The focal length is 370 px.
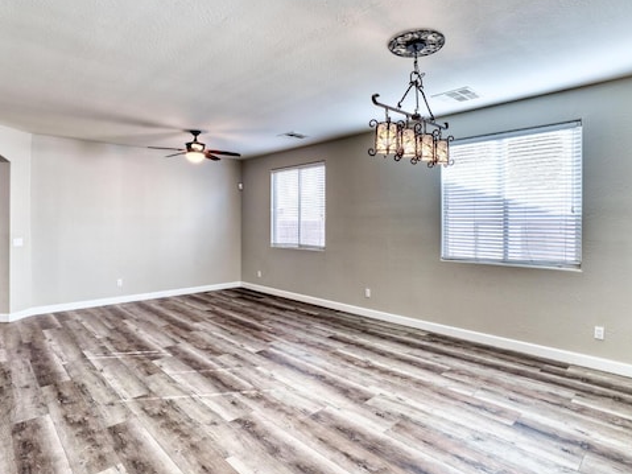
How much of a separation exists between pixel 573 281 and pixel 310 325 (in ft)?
10.6

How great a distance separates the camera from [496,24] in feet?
8.08

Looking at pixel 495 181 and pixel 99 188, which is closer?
pixel 495 181

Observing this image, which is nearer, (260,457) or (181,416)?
(260,457)

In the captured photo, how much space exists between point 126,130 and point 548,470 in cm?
601

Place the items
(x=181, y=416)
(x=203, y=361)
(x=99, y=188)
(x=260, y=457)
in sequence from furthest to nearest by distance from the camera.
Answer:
(x=99, y=188) → (x=203, y=361) → (x=181, y=416) → (x=260, y=457)

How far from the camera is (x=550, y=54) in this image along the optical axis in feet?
9.55

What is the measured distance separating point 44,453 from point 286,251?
496 cm

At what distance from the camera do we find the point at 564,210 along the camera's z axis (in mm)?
3763

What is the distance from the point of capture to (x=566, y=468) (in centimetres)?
224

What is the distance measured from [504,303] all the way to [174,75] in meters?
4.20

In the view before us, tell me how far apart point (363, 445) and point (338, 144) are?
4.61 meters

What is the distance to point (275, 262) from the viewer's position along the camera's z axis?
7.46 meters

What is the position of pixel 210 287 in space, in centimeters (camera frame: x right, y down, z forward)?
(-220, 104, 789)

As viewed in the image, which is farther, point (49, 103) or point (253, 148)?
point (253, 148)

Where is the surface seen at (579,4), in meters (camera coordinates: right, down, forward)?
(1.65, -1.45, 2.22)

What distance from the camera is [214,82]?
11.7 feet

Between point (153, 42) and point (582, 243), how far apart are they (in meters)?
4.28

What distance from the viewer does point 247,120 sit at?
4.94 m

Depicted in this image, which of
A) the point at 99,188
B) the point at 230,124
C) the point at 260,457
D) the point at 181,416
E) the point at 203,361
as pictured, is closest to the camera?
the point at 260,457

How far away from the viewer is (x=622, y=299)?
11.4ft

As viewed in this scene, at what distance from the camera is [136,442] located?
2566 millimetres

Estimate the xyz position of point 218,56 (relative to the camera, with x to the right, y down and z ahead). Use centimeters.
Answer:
(-79, -148, 301)
